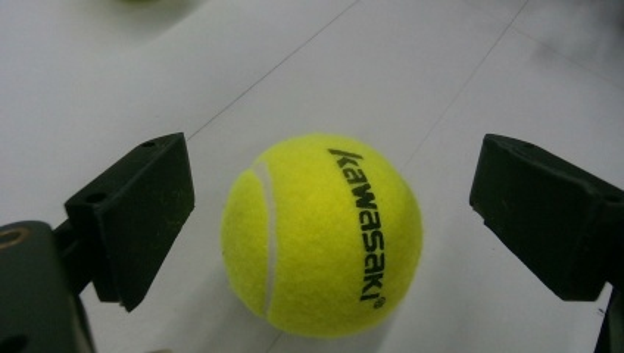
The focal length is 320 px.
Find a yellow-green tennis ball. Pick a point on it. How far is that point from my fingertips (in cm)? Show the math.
Where the fingertips would meet: pixel (326, 162), depth ≈ 10.8 cm
Yellow-green tennis ball: pixel (321, 228), depth ≈ 8.2 cm
Forward = object depth - fingertip depth = 8.2 - 10.8 = -2.6 cm
Right of the fingertips ≈ -0.2 cm
Down from the fingertips ≈ 1.8 cm
Distance = sqrt(forward^2 + right^2 + down^2) = sqrt((-2.6)^2 + (-0.2)^2 + 1.8^2) = 3.2 cm
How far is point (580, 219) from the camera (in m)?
0.063
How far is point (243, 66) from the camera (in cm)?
18.3
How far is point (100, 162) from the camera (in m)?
0.149
